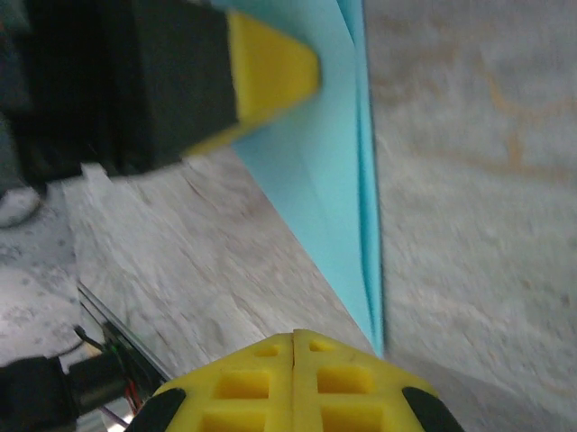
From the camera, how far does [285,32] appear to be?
0.484ft

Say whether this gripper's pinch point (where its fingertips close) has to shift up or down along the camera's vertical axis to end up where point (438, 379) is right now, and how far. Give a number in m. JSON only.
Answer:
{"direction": "down", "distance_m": 0.022}

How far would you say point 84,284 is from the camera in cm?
62.4

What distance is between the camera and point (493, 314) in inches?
4.12

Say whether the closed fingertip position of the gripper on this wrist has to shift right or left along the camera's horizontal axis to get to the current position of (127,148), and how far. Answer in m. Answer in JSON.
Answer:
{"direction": "left", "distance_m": 0.060}

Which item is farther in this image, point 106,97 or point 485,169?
point 106,97

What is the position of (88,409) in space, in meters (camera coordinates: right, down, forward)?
(-0.230, 0.222, 0.399)

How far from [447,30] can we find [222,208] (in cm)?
15.0

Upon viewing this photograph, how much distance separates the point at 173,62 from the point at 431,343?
0.13m

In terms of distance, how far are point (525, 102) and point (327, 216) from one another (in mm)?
79

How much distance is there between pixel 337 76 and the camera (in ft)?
0.43

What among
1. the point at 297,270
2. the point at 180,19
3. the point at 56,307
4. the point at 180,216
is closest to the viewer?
the point at 180,19

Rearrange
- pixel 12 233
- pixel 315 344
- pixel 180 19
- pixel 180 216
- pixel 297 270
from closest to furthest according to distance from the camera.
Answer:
pixel 315 344
pixel 180 19
pixel 297 270
pixel 180 216
pixel 12 233

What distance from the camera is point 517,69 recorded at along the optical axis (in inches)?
3.52

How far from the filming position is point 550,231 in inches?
3.55

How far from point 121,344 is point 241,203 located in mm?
361

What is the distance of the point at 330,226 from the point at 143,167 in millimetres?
76

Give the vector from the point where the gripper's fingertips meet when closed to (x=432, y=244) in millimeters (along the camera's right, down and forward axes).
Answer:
(46, -26, 22)

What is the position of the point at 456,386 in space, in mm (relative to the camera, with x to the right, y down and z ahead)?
(56, 57, 118)

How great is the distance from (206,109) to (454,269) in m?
0.10

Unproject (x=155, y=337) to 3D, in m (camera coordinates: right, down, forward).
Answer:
(-0.139, 0.125, 0.362)

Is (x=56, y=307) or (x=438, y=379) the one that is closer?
(x=438, y=379)

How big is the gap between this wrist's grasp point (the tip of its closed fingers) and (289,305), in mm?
87

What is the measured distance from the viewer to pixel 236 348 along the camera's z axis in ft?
0.76

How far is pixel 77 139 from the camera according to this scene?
12.3 centimetres

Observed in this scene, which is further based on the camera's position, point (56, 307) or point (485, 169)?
point (56, 307)

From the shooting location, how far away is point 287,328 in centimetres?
18.5
